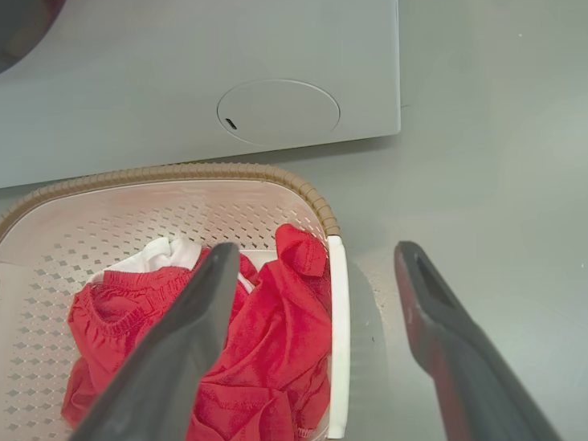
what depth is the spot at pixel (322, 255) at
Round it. approx. 31 cm
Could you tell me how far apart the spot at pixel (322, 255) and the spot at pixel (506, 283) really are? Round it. approx. 17 cm
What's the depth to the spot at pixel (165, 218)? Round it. approx. 36 cm
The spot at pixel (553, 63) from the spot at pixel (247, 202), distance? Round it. approx. 34 cm
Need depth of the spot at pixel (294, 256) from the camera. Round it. approx. 32 cm
